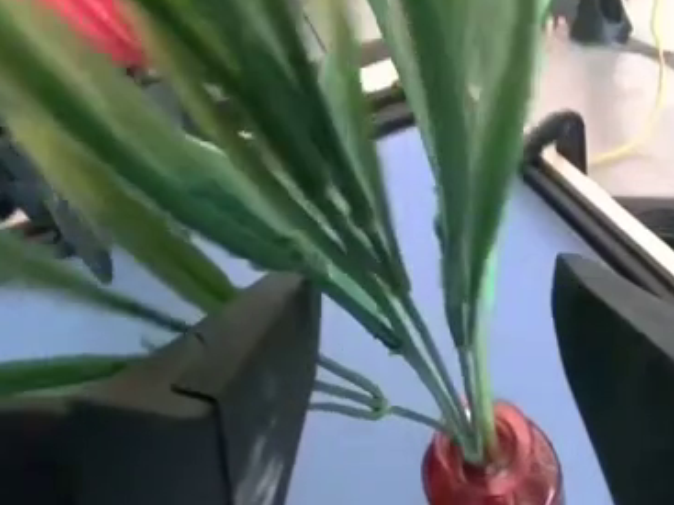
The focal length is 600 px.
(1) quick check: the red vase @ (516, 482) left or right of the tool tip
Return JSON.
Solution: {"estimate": "right"}
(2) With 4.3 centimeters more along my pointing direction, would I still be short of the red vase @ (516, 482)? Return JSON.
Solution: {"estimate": true}
